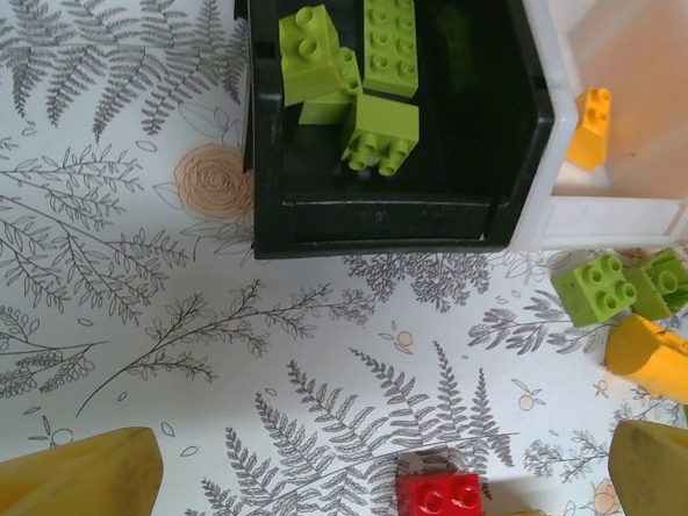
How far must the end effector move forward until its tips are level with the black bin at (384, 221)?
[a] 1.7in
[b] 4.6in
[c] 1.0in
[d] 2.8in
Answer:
[b]
